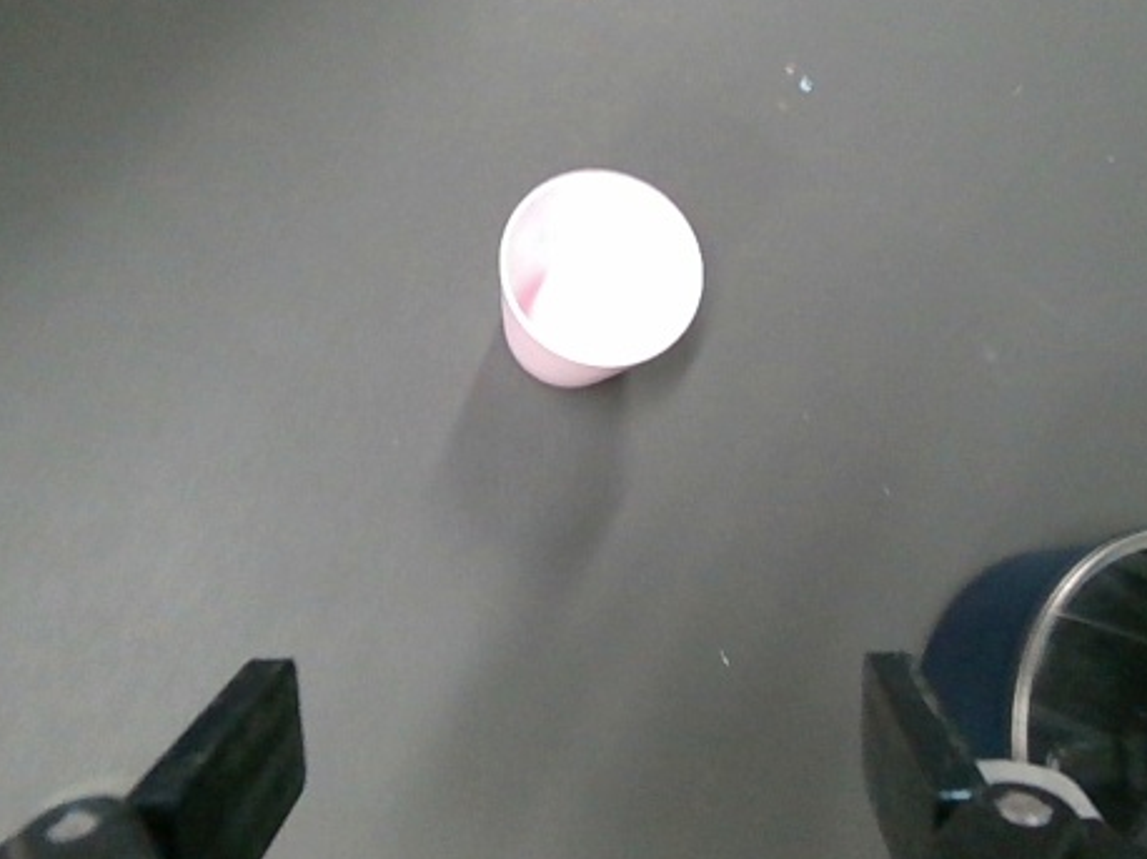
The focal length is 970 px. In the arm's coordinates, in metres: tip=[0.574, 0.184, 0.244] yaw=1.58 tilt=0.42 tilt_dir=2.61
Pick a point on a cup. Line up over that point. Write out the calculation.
Cup: pixel (574, 311)
Going straight down, the gripper lands at: (490, 667)
Offset right in the image ~ 0.033 m
Offset up in the image ~ 0.150 m
Image right, in the arm's axes = (cos(yaw), sin(yaw)) = (cos(1.58), sin(1.58)) = (-0.009, 1.000)
Image up, in the arm's axes = (-sin(yaw), cos(yaw)) = (-1.000, -0.009)
Move = offset right * image right + offset up * image up = 0.033 * (-0.009, 1.000) + 0.150 * (-1.000, -0.009) = (-0.150, 0.032) m
Target = tip + move = (0.574, 0.184) + (-0.150, 0.032) = (0.424, 0.216) m
Distance to move = sqrt((-0.150)**2 + 0.032**2) = 0.153 m
Lined up already (within 0.02 m)? 0.153 >= 0.02, so no
